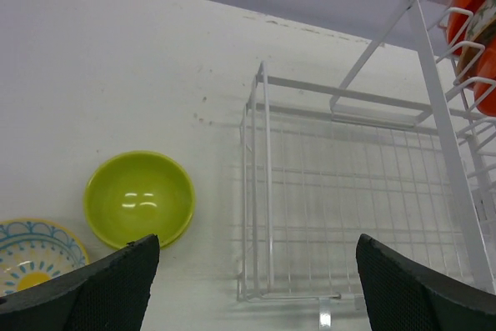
the lime-green bowl at (139,193) distance from viewpoint (inches): 15
the lime-green bowl at (139,193) offset from gripper (L/R) (inches; positive means right): -6
the rack at (343,162) forward distance from tips along the gripper's pointing direction (inches): 12
side offset from the gripper to the rack at (343,162) (inches; count right as positive): 5
measured depth of the patterned bowl at (39,250) (inches): 13
